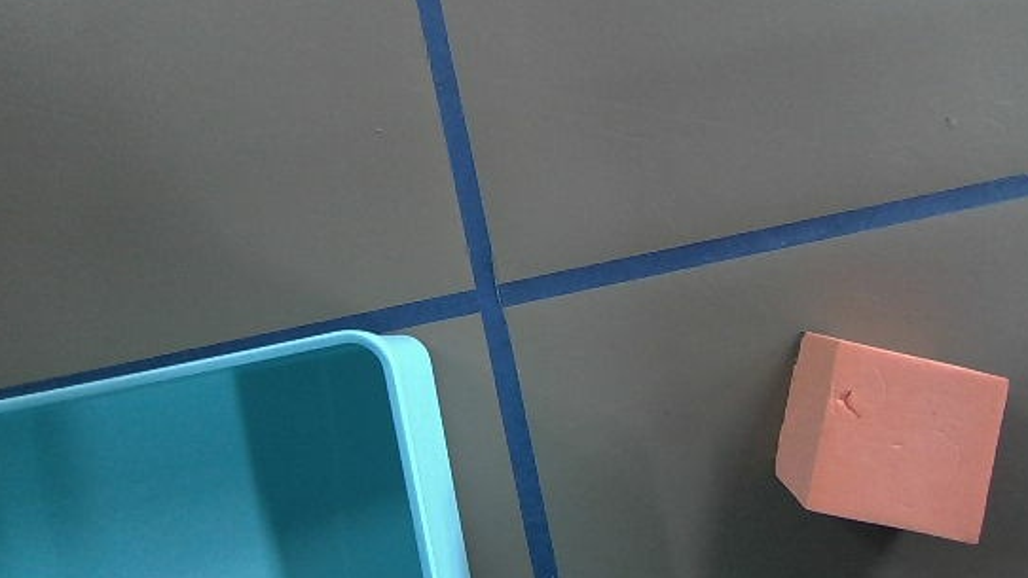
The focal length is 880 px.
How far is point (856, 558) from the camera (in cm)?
36.7
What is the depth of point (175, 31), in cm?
37.1
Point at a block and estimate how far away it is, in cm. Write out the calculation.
Pixel: (888, 434)
Endpoints: (786, 416), (992, 460)
Size in the image = √((992 - 786)² + (460 - 416)²) = 211 px
True size ≈ 7.7 cm
Depth = focal length × true size / size in the image = 880 × 7.7 / 211 = 32.1 cm
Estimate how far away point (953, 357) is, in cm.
37.1
